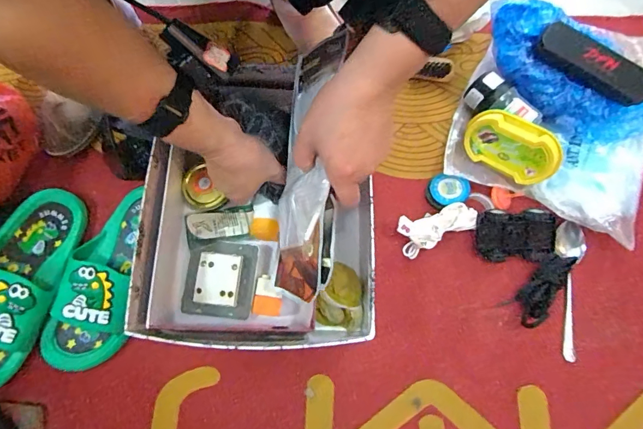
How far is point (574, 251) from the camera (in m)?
0.474
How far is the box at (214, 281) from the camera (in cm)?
47.0
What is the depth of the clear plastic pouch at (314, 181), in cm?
40.6
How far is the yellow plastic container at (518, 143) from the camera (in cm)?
50.9
